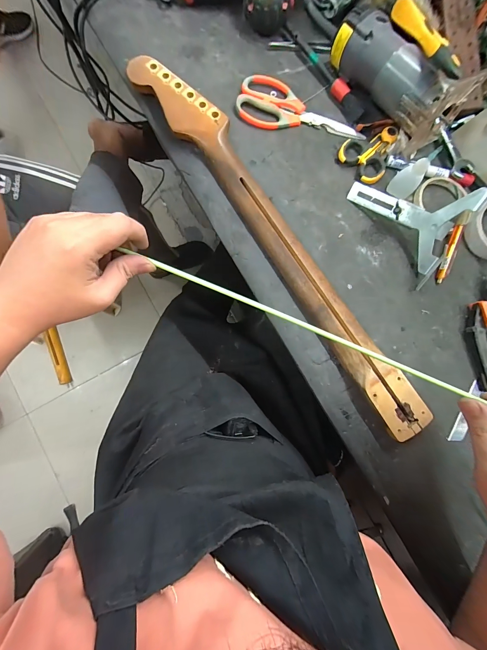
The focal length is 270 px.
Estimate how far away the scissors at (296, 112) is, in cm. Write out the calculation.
Edge pixels: (239, 94), (365, 138)
Real span parallel to the image plane ≈ 20.6 cm
Apparent span = sqrt((365 - 239)^2 + (138 - 94)^2) = 133 px
Depth = focal length * real span / apparent span = 270 * 20.6 / 133 = 41.8 cm
